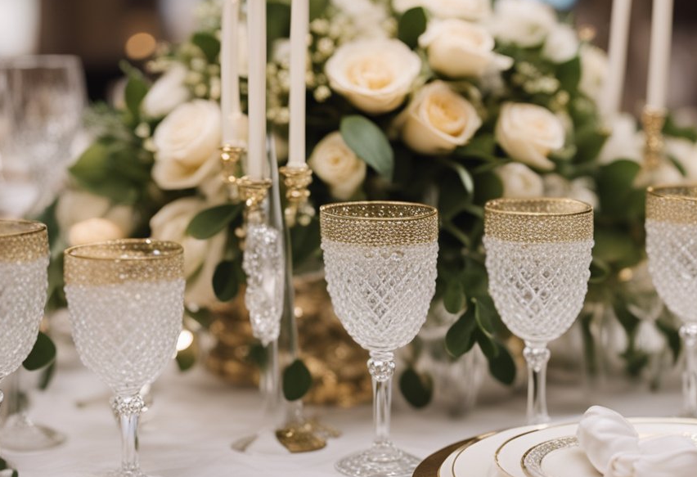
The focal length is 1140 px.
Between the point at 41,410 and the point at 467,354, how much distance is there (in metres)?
0.57

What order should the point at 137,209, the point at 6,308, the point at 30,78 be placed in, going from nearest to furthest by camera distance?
the point at 6,308, the point at 137,209, the point at 30,78

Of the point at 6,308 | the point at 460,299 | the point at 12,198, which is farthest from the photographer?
the point at 12,198

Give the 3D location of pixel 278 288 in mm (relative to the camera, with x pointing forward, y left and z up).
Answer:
(1346, 82, -59)

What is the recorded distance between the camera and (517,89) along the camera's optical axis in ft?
5.36

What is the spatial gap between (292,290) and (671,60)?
6329mm

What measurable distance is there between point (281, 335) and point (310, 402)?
16 cm

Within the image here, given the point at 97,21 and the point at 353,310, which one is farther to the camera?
the point at 97,21

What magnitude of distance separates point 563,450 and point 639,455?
0.12m

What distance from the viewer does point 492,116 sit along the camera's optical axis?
1.59 meters

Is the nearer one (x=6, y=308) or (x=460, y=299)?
(x=6, y=308)

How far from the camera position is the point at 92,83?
6.78 m

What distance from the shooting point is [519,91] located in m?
1.64

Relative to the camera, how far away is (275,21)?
160 centimetres

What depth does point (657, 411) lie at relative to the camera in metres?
1.46

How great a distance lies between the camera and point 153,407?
153cm

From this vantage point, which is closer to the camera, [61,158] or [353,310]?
[353,310]

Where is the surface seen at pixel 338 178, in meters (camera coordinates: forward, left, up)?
(1.45, 0.01, 0.08)

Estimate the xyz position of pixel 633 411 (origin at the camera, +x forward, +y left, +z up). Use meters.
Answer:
(1.45, -0.37, -0.22)

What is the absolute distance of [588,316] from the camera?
5.00ft

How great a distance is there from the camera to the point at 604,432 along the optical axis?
1047 millimetres

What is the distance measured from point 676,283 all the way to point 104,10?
7.58 meters

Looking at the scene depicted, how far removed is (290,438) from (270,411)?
6 cm
